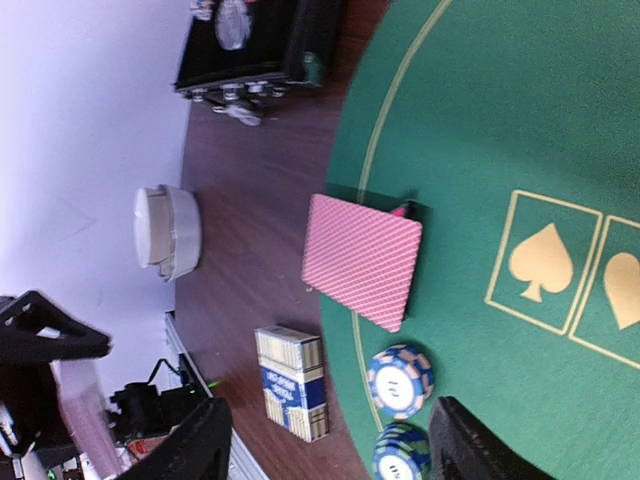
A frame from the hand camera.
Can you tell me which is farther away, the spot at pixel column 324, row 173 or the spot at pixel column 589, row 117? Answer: the spot at pixel column 324, row 173
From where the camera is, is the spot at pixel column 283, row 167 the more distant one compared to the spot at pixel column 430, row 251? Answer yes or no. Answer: yes
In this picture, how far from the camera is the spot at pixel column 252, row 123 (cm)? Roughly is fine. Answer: approximately 31 centimeters
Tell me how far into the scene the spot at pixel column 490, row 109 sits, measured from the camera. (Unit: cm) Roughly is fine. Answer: approximately 14 centimeters
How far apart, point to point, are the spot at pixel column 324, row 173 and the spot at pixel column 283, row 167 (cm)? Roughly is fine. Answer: approximately 6 centimeters
